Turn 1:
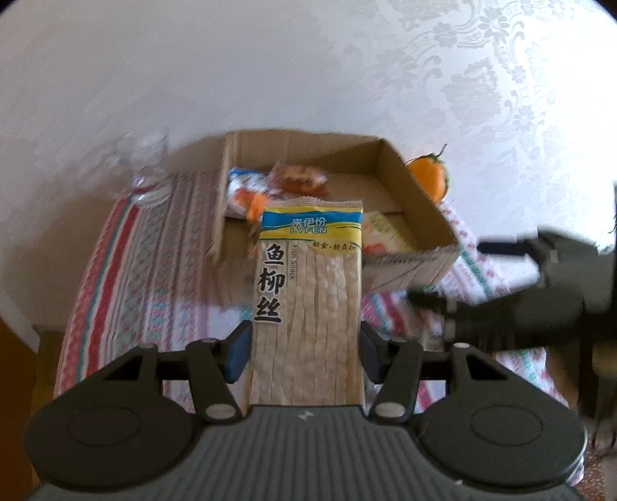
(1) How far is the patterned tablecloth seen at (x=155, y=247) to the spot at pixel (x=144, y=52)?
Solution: ~27.2 cm
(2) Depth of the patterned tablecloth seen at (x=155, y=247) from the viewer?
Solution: ~31.6 cm
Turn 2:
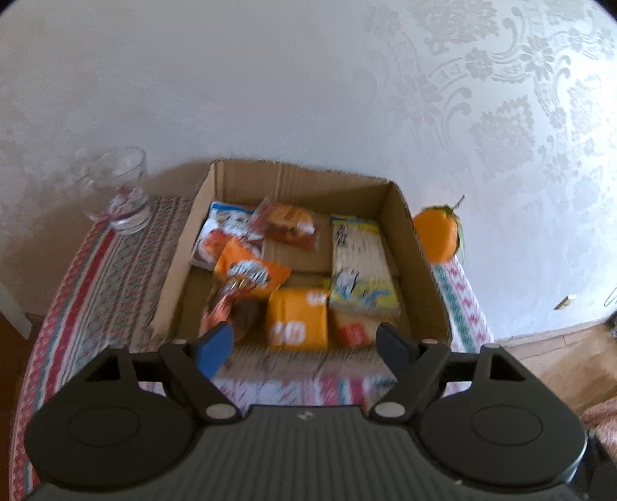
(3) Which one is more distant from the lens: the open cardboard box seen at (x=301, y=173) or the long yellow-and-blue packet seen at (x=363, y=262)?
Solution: The open cardboard box
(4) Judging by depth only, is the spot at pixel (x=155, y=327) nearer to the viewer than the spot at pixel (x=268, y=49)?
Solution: Yep
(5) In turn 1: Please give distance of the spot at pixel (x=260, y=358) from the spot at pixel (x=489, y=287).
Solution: ~34.8 cm
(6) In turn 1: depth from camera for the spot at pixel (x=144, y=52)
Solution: ~26.5 cm
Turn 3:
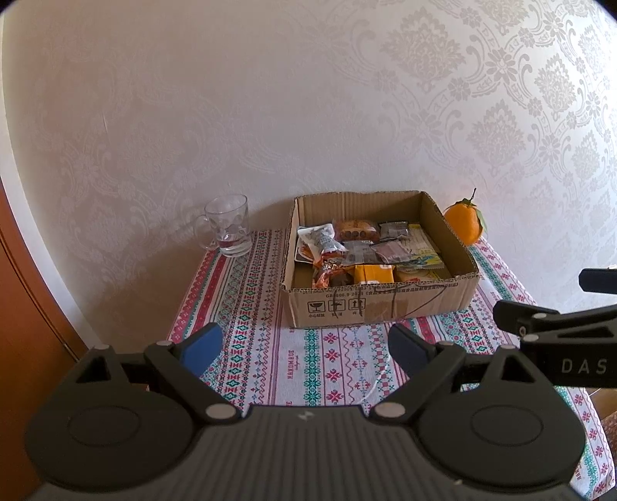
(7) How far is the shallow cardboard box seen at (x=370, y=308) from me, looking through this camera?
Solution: ~34.3 cm
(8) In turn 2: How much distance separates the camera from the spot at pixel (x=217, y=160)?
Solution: ~34.0 cm
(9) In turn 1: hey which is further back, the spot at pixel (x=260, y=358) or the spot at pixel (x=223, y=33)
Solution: The spot at pixel (x=223, y=33)
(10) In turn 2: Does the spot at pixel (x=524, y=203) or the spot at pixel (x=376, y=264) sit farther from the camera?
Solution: The spot at pixel (x=524, y=203)
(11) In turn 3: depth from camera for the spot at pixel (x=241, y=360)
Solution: ~34.3 cm
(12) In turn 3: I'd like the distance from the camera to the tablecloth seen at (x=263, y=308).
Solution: ~41.4 cm
